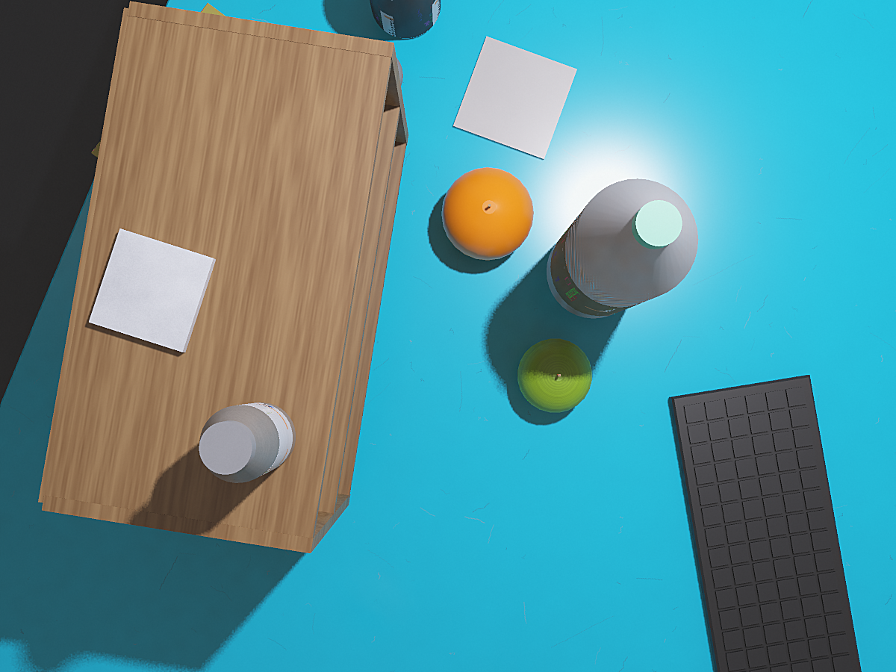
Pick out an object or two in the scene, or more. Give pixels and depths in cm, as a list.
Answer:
- bottle [623,249]: 72.4 cm

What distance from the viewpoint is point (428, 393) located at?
3.262 feet

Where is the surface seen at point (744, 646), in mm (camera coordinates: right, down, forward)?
(271, 283, 971)

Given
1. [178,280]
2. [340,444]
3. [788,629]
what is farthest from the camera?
[788,629]

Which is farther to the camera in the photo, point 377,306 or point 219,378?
point 377,306

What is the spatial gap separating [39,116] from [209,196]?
2.937 ft

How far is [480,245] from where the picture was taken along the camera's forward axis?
0.94 metres

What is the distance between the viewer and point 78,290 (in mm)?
722

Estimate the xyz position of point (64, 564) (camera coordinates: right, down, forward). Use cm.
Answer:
(-35.6, 21.2, 98.8)

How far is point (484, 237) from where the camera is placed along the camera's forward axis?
93.0 centimetres

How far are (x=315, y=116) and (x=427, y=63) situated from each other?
308 mm

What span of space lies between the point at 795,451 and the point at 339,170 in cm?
51.7

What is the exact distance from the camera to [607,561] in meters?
0.99

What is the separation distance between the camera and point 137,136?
72.6cm

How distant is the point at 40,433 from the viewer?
99.3cm

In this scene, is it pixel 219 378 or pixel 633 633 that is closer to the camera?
pixel 219 378

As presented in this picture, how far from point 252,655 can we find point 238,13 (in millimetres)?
602

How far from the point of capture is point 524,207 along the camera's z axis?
3.073ft
